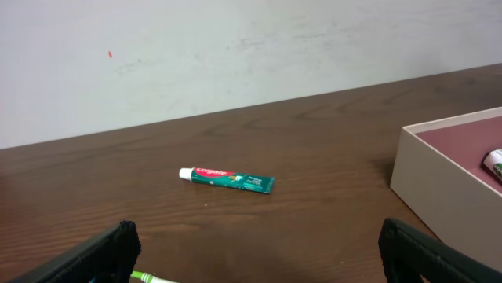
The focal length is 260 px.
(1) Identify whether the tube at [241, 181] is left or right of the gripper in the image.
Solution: Going by the photo, left.
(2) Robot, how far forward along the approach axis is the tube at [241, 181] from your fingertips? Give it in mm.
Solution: 235 mm from the fingertips.
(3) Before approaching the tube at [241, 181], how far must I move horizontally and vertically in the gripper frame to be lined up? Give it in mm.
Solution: It's 17 mm left and 140 mm down.
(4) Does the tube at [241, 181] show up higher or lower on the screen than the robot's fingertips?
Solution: In the photo, the tube at [241, 181] appears higher than the robot's fingertips.
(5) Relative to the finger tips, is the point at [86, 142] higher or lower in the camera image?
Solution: The point at [86, 142] is higher in the camera image.
